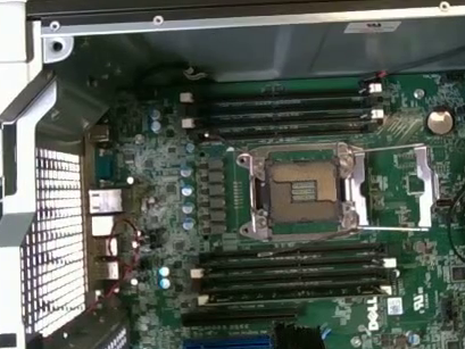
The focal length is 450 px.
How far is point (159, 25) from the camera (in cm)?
21.3
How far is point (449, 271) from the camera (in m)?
0.35
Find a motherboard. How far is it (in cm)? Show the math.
Position in the image: (264, 204)
Endpoints: (100, 244), (446, 237)
Span in pixels = sqrt((446 - 100)**2 + (244 - 237)**2) = 346 px
Real span ~ 27.1 cm
Distance from the camera = focal length * real span / span in pixels = 450 * 27.1 / 346 = 35.2 cm
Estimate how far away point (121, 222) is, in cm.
35.5
